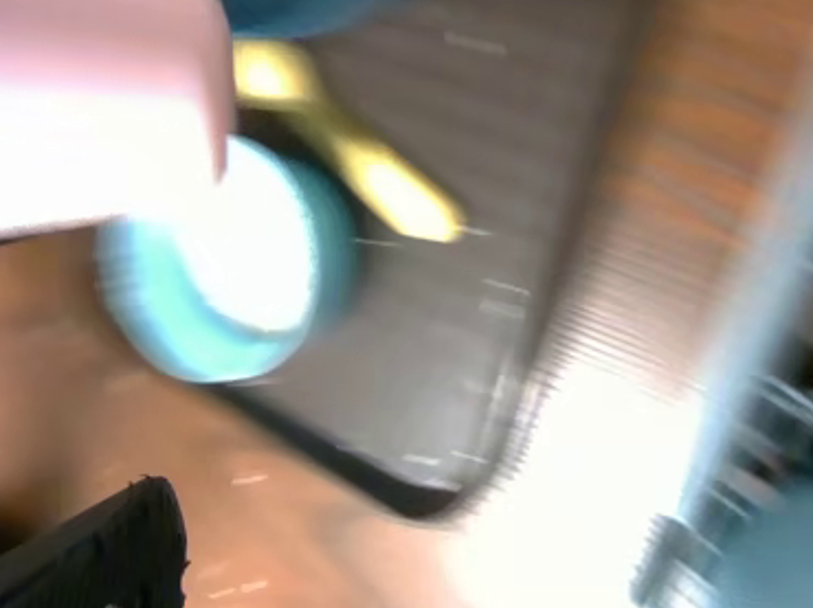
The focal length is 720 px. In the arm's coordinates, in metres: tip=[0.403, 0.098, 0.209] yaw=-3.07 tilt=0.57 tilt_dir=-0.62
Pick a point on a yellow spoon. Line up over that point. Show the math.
Yellow spoon: at (277, 80)
Where the gripper would land: (746, 324)
Offset right in the picture ~ -0.232 m
Offset up in the picture ~ 0.113 m
Picture right, in the arm's axes = (cos(yaw), sin(yaw)) = (cos(-3.07), sin(-3.07)) = (-0.997, -0.072)
Picture up, in the arm's axes = (-sin(yaw), cos(yaw)) = (0.072, -0.997)
Move = offset right * picture right + offset up * picture up = -0.232 * (-0.997, -0.072) + 0.113 * (0.072, -0.997) = (0.239, -0.096) m
Target = tip + move = (0.403, 0.098) + (0.239, -0.096) = (0.642, 0.002) m
Distance to move = sqrt(0.239**2 + (-0.096)**2) = 0.258 m
Lined up before moving (within 0.02 m)? 0.258 >= 0.02, so no
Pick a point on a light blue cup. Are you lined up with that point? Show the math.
Light blue cup: at (194, 343)
Where the gripper would land: (746, 324)
Offset right in the picture ~ -0.269 m
Offset up in the picture ~ -0.023 m
Picture right, in the arm's axes = (cos(yaw), sin(yaw)) = (cos(-3.07), sin(-3.07)) = (-0.997, -0.072)
Picture up, in the arm's axes = (-sin(yaw), cos(yaw)) = (0.072, -0.997)
Move = offset right * picture right + offset up * picture up = -0.269 * (-0.997, -0.072) + (-0.023) * (0.072, -0.997) = (0.267, 0.042) m
Target = tip + move = (0.403, 0.098) + (0.267, 0.042) = (0.670, 0.140) m
Distance to move = sqrt(0.267**2 + 0.042**2) = 0.270 m
Lined up (within 0.02 m)? 0.270 >= 0.02, so no
